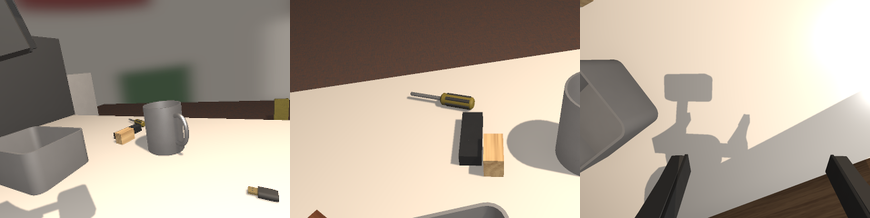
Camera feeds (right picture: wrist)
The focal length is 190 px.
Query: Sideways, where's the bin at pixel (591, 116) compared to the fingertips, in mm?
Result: The TCP must translate sideways to align with the bin at pixel (591, 116), by 318 millimetres to the left.
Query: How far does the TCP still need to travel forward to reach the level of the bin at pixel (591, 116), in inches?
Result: The along-axis distance from the fingertips to the bin at pixel (591, 116) works out to 9.7 inches.
